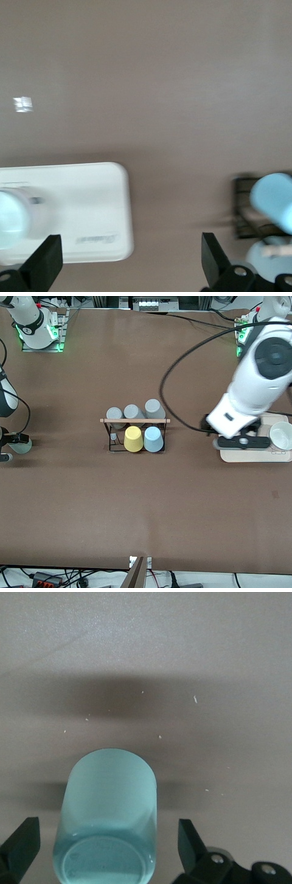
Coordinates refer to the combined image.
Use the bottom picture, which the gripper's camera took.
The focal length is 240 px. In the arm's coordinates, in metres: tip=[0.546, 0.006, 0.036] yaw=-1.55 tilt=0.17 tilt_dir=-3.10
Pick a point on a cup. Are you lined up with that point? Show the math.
Cup: pixel (110, 799)
Going straight down, the gripper lands at: (111, 824)
Offset right in the picture ≈ 0.002 m
Offset up in the picture ≈ 0.032 m
Picture right, in the arm's axes = (cos(yaw), sin(yaw)) = (cos(-1.55), sin(-1.55)) = (0.021, -1.000)
Picture up, in the arm's axes = (-sin(yaw), cos(yaw)) = (1.000, 0.021)
Move = offset right · picture right + offset up · picture up = 0.002 · (0.021, -1.000) + 0.032 · (1.000, 0.021) = (0.032, -0.001) m
Target = tip + move = (0.546, 0.006) + (0.032, -0.001) = (0.578, 0.005) m
Length of the move = √(0.032² + (-0.001)²) = 0.032 m
Lined up (within 0.02 m)? 0.032 ≥ 0.02, so no
